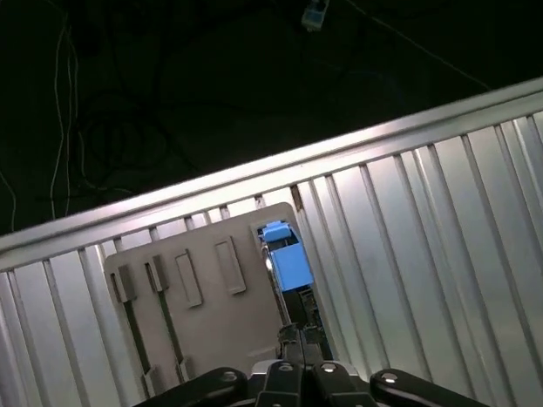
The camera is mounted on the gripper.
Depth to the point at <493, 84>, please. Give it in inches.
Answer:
50
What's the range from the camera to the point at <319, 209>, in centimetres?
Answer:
38
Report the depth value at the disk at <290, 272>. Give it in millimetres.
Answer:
214
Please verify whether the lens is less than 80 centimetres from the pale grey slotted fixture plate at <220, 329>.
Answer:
yes
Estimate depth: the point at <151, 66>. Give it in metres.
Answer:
1.23
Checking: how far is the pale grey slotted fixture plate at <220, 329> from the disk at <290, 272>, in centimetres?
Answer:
18
